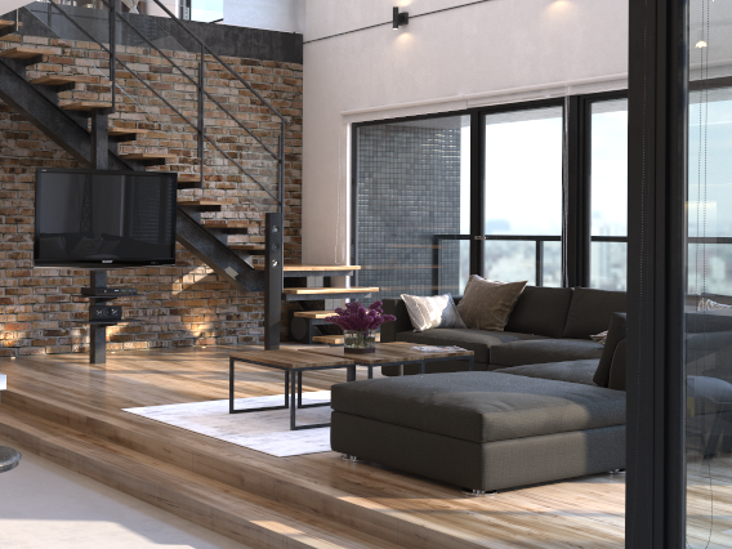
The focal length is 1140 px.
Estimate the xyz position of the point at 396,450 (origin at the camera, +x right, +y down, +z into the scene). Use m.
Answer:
(0.13, 0.76, 4.99)

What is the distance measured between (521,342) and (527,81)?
2359 mm

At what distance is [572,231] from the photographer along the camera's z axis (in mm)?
8443

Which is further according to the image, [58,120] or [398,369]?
[58,120]

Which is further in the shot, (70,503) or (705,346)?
(70,503)

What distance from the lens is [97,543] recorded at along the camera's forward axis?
454 cm

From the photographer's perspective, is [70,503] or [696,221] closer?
[696,221]

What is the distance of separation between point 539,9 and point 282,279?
301cm

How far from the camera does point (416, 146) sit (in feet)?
32.1

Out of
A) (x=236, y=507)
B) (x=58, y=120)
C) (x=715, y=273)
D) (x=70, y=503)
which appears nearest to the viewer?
(x=715, y=273)

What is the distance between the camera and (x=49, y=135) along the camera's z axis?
8.90 meters

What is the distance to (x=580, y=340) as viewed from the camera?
24.1 ft

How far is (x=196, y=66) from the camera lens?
9.09 metres

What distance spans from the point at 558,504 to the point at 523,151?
4.69 m

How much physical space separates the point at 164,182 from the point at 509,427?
16.4ft

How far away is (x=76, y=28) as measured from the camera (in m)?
8.42

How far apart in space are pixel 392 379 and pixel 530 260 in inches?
148

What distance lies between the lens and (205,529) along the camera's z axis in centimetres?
481

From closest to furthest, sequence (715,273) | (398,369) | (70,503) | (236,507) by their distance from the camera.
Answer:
1. (715,273)
2. (236,507)
3. (70,503)
4. (398,369)

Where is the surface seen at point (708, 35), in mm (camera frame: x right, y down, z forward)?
(979, -690, 3374)

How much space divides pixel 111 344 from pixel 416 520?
6.01m

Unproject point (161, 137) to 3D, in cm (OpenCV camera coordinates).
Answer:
(-181, -122, 1000)

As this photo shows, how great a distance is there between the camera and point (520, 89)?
8.70m
